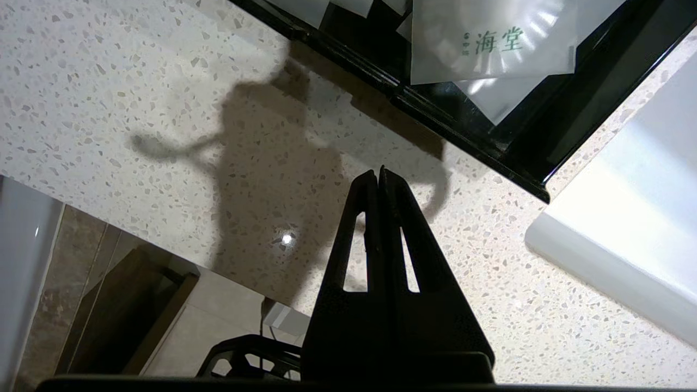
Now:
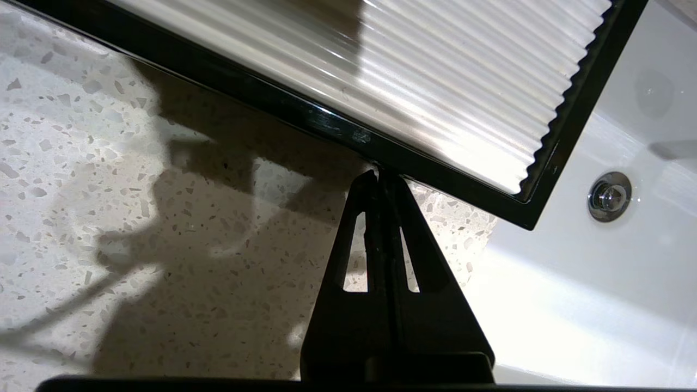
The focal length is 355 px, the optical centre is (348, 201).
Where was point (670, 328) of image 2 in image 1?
out of view
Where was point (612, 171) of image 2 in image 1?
out of view
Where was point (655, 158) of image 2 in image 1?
out of view
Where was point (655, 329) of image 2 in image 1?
out of view
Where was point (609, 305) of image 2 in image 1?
out of view
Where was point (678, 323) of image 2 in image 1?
out of view
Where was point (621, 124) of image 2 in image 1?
out of view
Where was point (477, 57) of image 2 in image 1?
out of view
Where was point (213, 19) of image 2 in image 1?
out of view
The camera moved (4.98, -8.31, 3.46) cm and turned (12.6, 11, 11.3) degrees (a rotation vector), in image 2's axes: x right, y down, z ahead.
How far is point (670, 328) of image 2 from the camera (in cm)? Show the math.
Same point in image 1: out of view, so can't triangulate
Depth ~ 45.0 cm
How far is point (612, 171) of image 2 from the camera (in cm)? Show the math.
Same point in image 1: out of view, so can't triangulate
Depth ~ 39.0 cm
